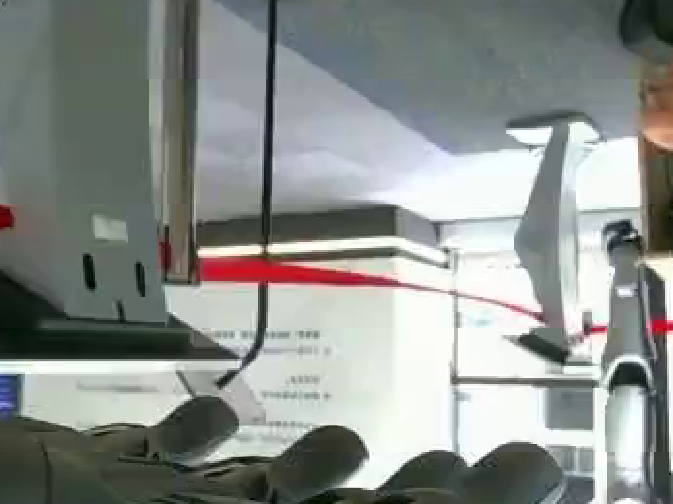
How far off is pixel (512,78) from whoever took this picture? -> 3066 millimetres
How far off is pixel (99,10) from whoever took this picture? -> 1129 millimetres
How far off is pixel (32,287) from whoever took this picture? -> 1060 millimetres
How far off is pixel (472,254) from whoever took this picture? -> 5873 millimetres
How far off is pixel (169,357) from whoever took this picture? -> 1126 millimetres
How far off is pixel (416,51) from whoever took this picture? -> 2805 millimetres
